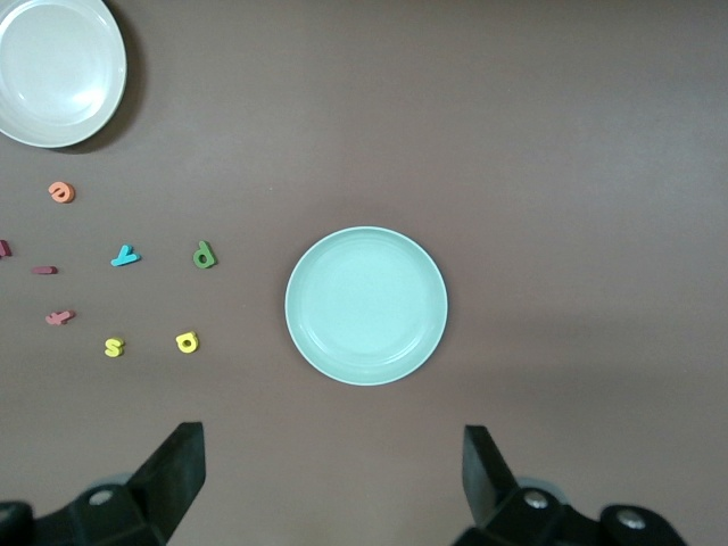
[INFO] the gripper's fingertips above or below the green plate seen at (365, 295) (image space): below
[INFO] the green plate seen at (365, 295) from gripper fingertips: 39 centimetres
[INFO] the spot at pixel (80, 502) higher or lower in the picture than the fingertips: lower
